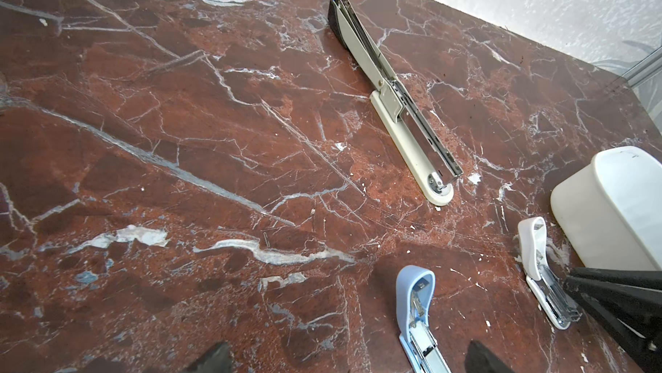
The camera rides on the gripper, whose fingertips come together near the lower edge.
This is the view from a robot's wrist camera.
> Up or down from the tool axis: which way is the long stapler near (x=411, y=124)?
up
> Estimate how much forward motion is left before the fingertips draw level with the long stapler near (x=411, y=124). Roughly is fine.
0.22 m
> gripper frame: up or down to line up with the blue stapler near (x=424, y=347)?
down
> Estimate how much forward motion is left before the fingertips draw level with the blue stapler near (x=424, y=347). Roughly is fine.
0.07 m
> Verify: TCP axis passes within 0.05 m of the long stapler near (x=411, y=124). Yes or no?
no
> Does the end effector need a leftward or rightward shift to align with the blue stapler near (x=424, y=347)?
right
